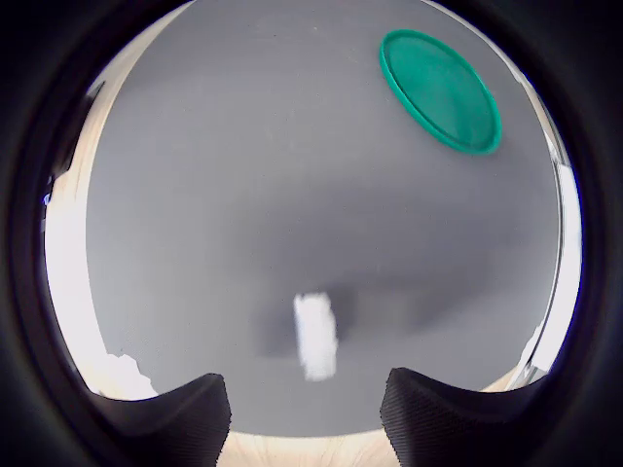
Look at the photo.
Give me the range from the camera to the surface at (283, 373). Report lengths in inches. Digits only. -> 4.3
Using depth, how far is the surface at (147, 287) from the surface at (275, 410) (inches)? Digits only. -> 3.5
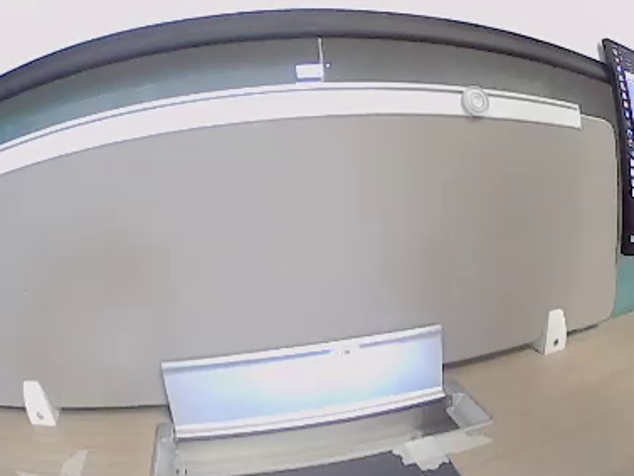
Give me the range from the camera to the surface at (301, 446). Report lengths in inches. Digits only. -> 18.1
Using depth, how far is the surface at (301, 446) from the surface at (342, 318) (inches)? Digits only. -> 5.8
